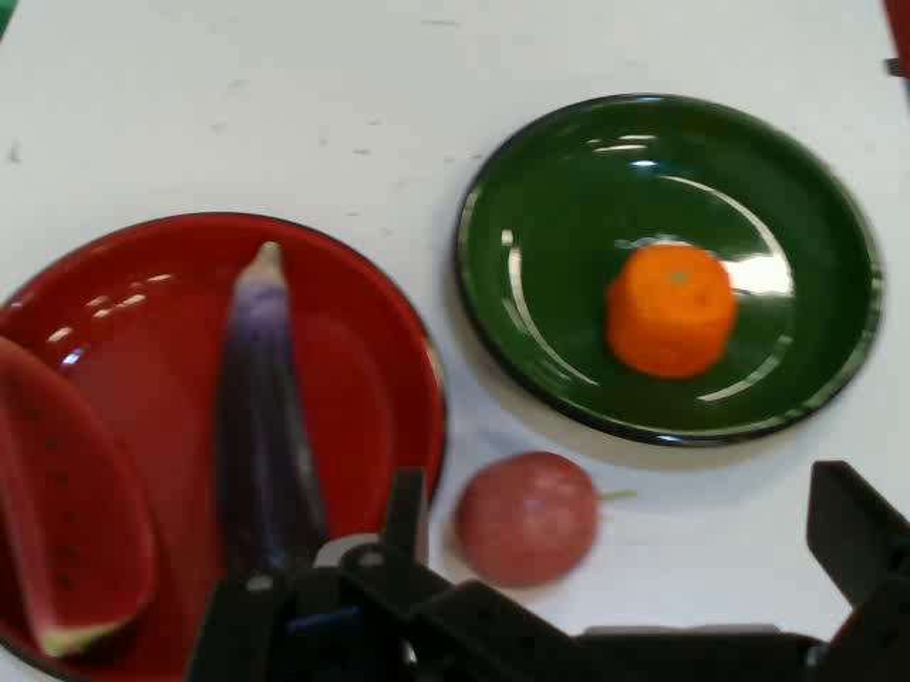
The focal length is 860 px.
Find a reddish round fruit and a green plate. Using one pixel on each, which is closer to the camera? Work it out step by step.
Reddish round fruit: pixel (526, 517), depth ~ 37.0 cm
Green plate: pixel (607, 176), depth ~ 50.5 cm
Depths: 37.0 < 50.5
Answer: reddish round fruit
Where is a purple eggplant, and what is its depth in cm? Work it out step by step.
Pixel: (273, 522)
Edge pixels: (216, 416), (301, 406)
Span in the image = sqrt((301 - 216)**2 + (416 - 406)**2) = 86 px
True span ~ 4.1 cm
Distance = focal length * true span / span in the image = 860 * 4.1 / 86 = 41.0 cm
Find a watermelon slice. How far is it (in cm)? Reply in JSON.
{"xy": [77, 522], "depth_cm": 36.0}
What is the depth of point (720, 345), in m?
0.423
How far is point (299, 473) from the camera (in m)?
0.391
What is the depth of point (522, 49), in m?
0.569
